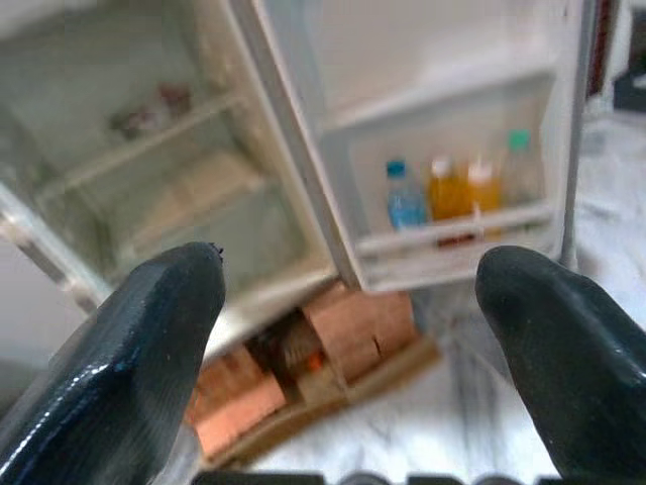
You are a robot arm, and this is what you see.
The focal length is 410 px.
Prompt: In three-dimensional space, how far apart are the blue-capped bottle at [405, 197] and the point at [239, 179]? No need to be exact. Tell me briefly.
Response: Just about 336 mm.

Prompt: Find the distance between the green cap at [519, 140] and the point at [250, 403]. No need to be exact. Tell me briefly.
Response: Best guess: 729 mm.

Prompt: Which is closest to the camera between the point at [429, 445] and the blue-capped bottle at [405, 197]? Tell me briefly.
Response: Closer: the blue-capped bottle at [405, 197]

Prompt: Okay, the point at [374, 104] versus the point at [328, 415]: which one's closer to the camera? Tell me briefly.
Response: The point at [374, 104] is closer to the camera.

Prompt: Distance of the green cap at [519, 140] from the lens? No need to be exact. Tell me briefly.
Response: Looks like 605 mm.

